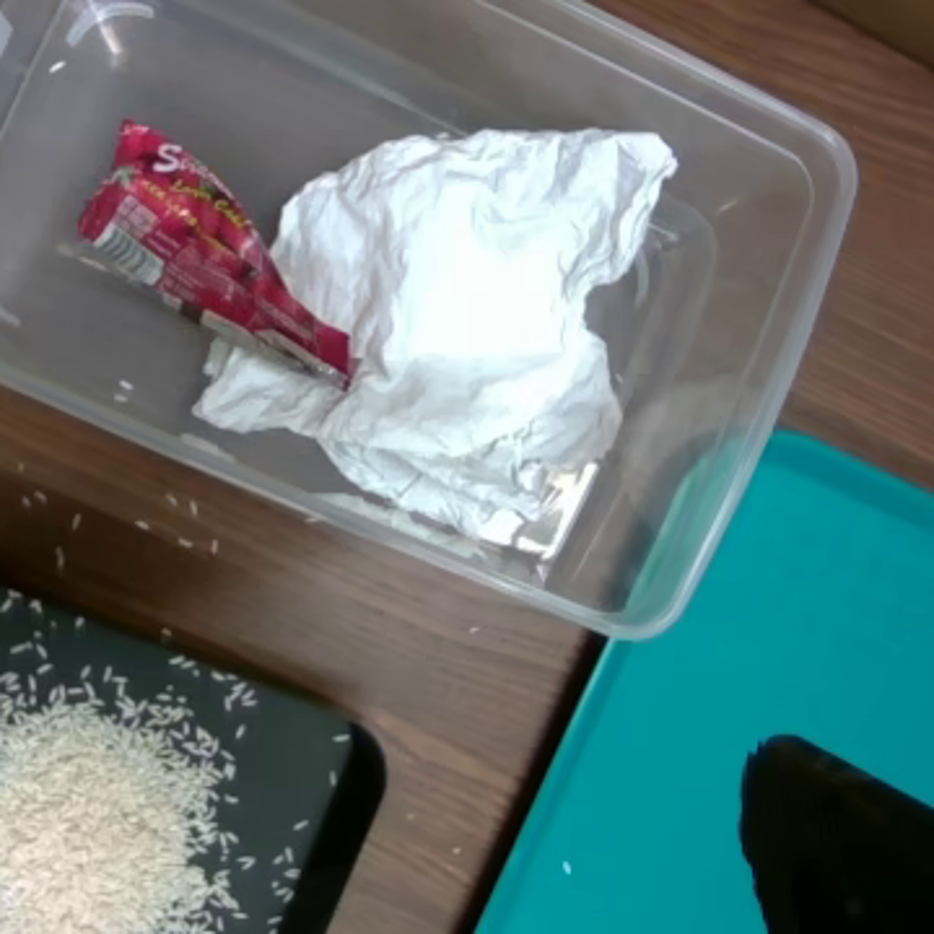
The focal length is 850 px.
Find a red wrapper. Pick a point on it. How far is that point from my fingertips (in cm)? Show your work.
Where the fingertips would meet: at (339, 766), depth ≈ 9.5 cm
Red wrapper: at (167, 224), depth ≈ 34.5 cm
Forward = object depth − fingertip depth = 34.5 − 9.5 = 25.0 cm
Right of the fingertips ≈ -7.3 cm
Down from the fingertips ≈ -13.4 cm
Distance = √(forward² + right² + down²) = √(25.0² + (-7.3)² + (-13.4)²) = 29.3 cm
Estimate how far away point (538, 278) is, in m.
0.337
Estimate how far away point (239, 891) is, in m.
0.372
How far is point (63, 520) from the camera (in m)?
0.366
